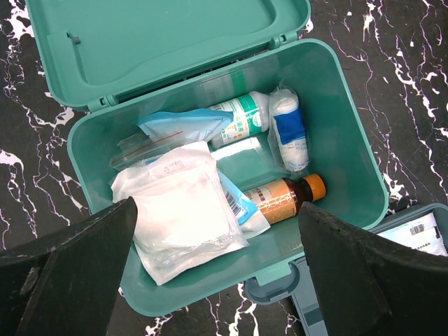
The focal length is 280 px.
What's the straight-line gap from fingertip to the white gauze pack at <187, 227>? A rough figure will do. 0.09 m.
